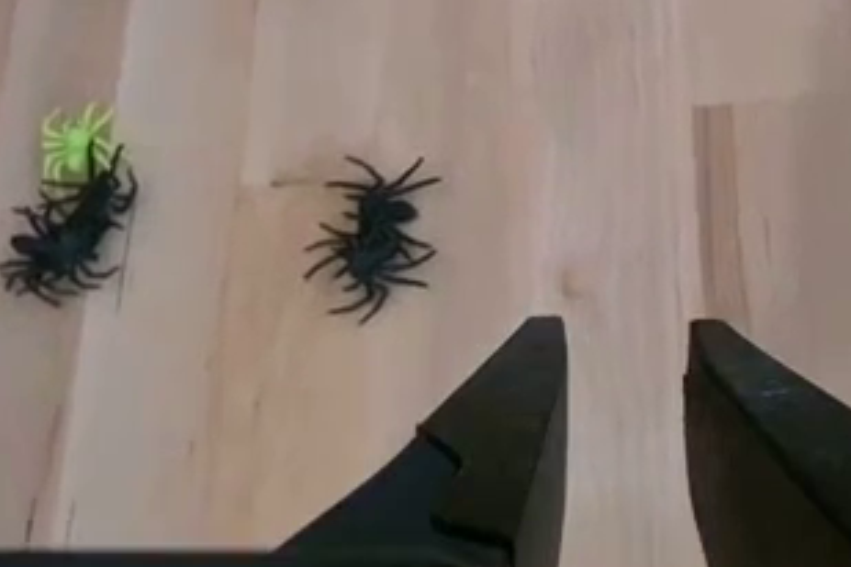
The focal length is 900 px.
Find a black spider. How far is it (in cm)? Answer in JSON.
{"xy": [370, 249], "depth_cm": 24.3}
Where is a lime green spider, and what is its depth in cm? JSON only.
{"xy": [75, 138], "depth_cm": 27.1}
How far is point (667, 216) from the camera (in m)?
0.23
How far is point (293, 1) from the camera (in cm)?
27.4
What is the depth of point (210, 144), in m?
0.27
